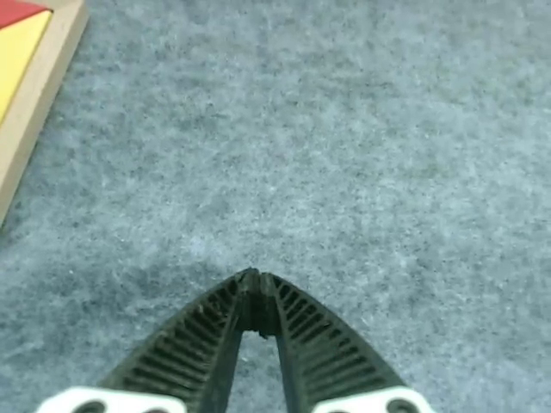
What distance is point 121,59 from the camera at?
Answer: Point 121,59 sits about 17.1 cm away.
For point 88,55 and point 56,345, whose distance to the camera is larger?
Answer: That's point 88,55.
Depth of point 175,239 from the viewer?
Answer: It's roughly 14.9 cm from the lens.
